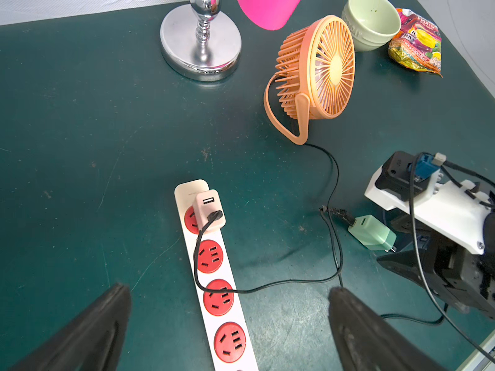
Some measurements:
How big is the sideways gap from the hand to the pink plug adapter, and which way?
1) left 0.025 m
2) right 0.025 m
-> 1)
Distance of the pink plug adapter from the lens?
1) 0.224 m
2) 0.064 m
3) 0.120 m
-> 1)
